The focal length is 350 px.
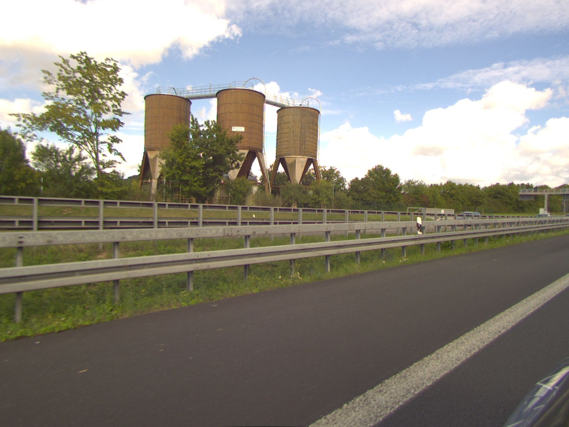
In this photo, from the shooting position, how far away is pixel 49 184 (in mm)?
20758

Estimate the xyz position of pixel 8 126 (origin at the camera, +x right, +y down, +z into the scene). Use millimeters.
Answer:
(-16401, -5000, 20057)

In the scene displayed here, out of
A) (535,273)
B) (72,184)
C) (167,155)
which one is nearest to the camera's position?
(535,273)

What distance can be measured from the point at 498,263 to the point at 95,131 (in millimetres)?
23811

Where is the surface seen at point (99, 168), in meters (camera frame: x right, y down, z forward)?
(-12.98, -3.02, 24.05)

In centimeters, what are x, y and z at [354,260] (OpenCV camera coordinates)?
(199, 130, 1033)

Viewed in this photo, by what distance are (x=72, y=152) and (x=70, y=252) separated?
17.0m

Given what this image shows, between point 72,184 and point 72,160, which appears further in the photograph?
point 72,184

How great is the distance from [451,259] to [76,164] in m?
22.0

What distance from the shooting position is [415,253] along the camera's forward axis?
1268cm

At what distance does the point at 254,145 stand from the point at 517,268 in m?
36.7

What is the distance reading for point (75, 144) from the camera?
23493 millimetres

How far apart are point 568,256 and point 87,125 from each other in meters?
24.0

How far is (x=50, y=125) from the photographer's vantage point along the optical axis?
2270 cm

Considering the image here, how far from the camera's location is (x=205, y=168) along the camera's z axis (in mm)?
29209

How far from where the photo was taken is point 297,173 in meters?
49.6

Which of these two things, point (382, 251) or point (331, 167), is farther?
point (331, 167)

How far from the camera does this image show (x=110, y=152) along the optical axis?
23.7 metres

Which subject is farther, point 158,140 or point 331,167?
point 331,167

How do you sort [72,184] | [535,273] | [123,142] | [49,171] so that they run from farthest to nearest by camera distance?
[123,142] → [72,184] → [49,171] → [535,273]

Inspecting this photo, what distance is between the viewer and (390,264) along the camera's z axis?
32.7 feet

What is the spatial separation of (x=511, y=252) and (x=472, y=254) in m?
2.13

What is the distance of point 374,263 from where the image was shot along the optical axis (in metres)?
10.4
